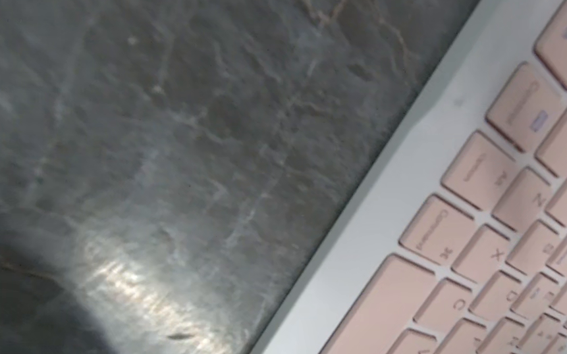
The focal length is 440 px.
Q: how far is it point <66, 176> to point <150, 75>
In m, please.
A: Approx. 0.021 meters
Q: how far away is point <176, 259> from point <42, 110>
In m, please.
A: Approx. 0.033 meters
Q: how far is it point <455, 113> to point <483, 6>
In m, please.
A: Approx. 0.020 meters
